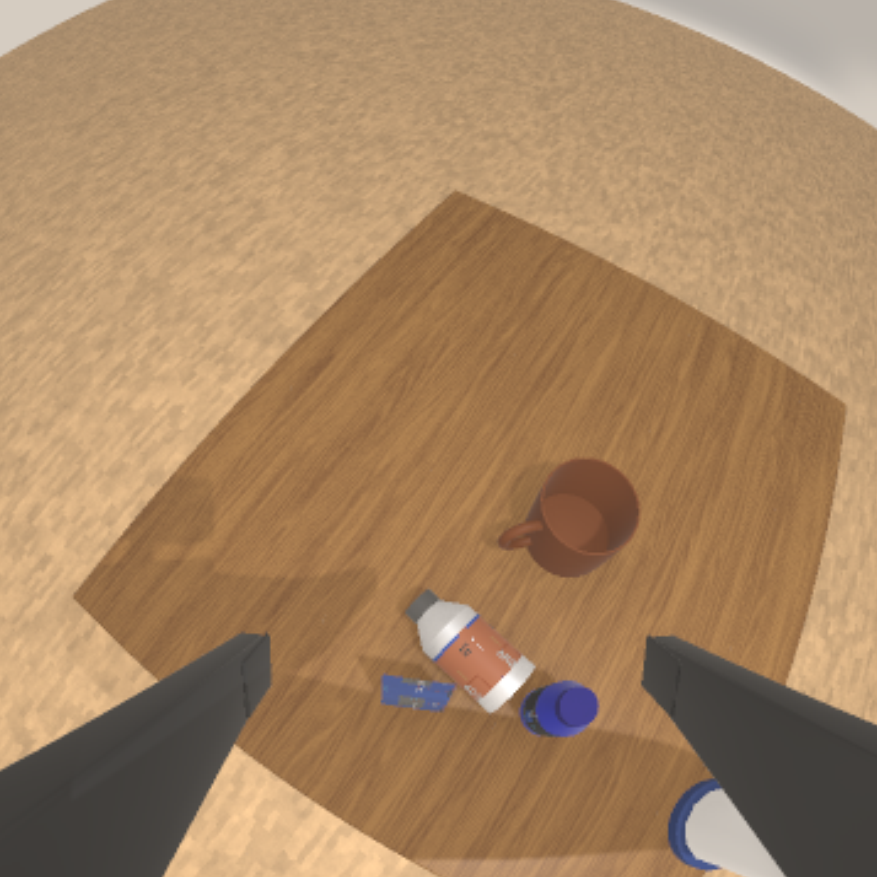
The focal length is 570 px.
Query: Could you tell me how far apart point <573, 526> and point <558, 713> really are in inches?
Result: 8.2
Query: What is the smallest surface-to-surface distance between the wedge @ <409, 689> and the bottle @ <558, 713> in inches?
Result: 2.6
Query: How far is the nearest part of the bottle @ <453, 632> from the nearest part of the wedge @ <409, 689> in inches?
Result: 0.4
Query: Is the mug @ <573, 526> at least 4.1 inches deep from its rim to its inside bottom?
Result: No.
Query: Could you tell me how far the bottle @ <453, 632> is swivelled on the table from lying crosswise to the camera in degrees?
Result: 44
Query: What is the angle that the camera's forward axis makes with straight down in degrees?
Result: 29
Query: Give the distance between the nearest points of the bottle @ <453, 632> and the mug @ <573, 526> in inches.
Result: 2.3
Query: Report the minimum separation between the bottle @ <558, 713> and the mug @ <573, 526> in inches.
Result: 4.1
